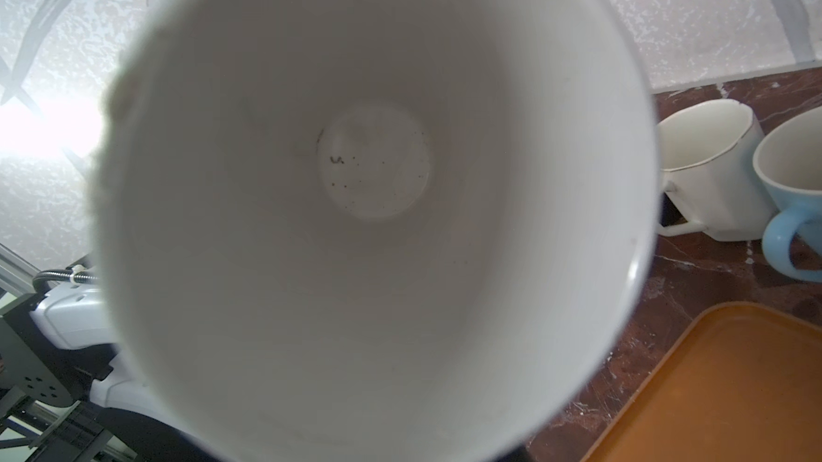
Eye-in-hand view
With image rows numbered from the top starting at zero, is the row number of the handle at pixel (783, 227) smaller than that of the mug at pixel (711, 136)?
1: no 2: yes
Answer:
1
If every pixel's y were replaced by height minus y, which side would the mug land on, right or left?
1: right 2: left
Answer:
1
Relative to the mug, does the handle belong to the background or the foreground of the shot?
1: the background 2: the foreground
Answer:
2
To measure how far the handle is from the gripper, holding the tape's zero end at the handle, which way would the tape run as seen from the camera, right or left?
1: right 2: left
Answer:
2
